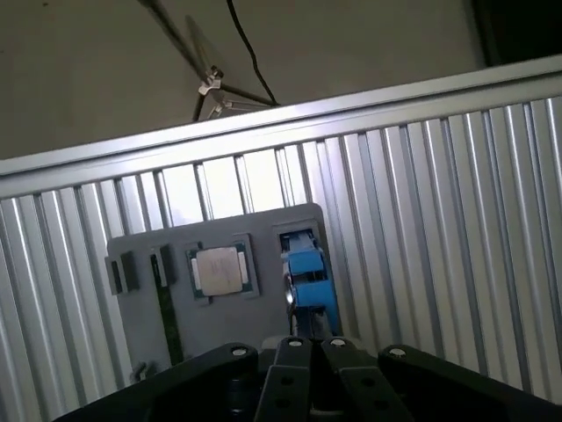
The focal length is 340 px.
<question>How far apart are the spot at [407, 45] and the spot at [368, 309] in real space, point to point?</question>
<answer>roughly 41.4 inches</answer>
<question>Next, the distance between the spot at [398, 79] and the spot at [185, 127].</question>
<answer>roughly 39.4 inches</answer>
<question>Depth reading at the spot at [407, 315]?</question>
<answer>roughly 13.2 inches</answer>
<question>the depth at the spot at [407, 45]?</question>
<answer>roughly 43.6 inches</answer>
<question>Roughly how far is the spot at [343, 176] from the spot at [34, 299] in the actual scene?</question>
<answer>roughly 12.8 inches</answer>
